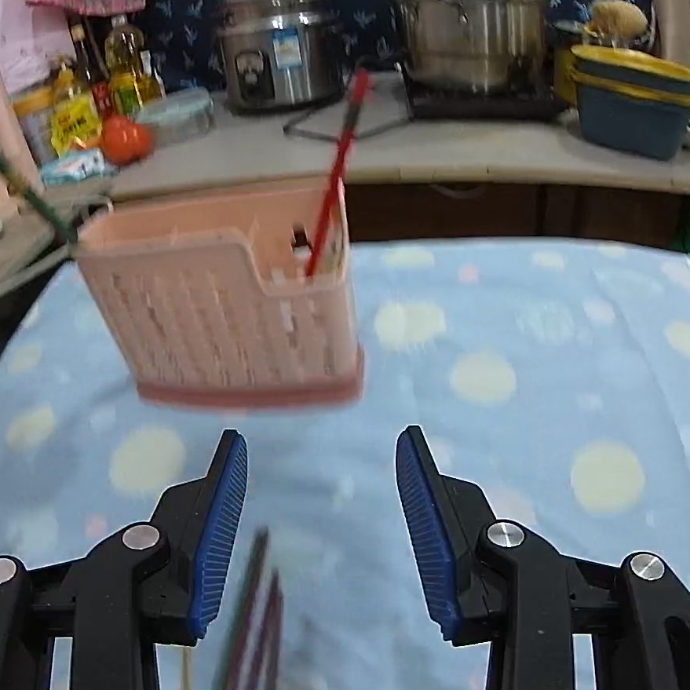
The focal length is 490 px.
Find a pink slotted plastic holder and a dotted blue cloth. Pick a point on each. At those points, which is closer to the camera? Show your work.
Pink slotted plastic holder: pixel (232, 315), depth ≈ 31.1 cm
Dotted blue cloth: pixel (554, 363), depth ≈ 34.6 cm
Comparison: 31.1 < 34.6
Closer: pink slotted plastic holder
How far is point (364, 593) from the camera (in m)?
0.238
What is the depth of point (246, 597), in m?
0.242
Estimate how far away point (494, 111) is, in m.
0.723
